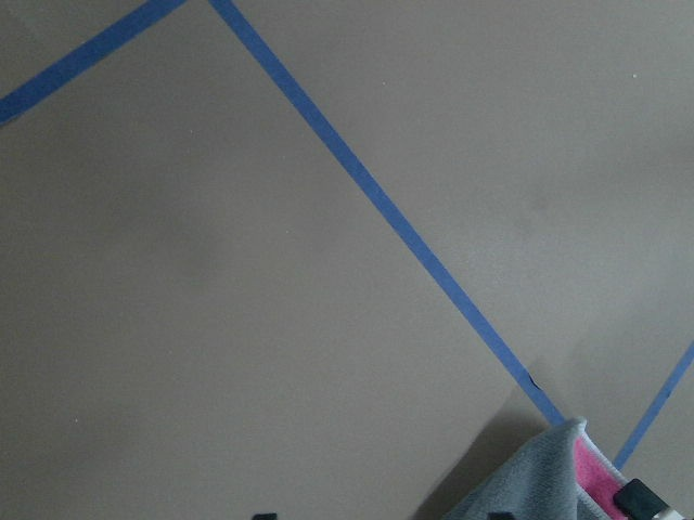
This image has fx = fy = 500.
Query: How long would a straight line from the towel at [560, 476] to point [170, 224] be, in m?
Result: 0.269 m or so.
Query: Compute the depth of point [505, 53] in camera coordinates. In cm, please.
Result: Looks like 32.0 cm.
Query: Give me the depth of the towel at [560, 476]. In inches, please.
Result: The towel at [560, 476] sits about 12.0 in away.
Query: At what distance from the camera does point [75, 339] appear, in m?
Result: 0.237 m, roughly.
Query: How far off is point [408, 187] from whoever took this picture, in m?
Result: Around 0.297 m.
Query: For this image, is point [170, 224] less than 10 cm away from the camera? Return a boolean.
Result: false
